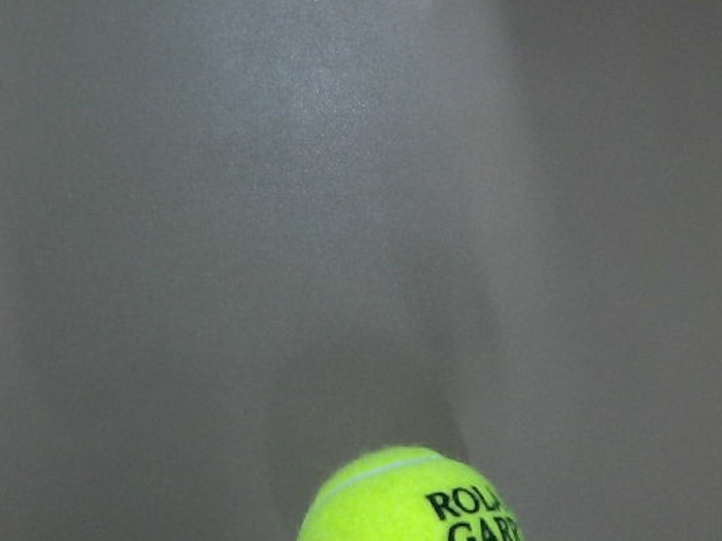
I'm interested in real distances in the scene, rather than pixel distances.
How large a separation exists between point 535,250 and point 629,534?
0.343 ft

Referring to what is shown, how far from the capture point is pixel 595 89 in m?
0.24

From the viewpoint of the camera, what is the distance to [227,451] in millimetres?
212

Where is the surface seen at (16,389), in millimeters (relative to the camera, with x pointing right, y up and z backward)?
(-116, -40, -209)

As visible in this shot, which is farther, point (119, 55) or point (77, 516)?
point (119, 55)

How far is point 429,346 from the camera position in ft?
0.73

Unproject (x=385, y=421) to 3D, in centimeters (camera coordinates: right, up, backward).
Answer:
(0.8, -5.2, -21.7)

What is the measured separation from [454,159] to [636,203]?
72 mm

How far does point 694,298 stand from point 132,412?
8.12 inches

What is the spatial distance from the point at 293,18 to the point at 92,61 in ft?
0.25

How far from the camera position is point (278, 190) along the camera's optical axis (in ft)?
0.74

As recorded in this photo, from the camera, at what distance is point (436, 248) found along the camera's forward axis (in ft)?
0.74

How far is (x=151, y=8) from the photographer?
0.756ft

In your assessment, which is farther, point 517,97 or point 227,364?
point 517,97

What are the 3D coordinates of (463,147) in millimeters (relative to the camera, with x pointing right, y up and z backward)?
(39, 46, -233)

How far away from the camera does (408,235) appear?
0.745 feet

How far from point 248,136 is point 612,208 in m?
0.14

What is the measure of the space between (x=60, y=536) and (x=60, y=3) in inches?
7.40

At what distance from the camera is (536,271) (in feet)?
0.75

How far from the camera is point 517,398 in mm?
221
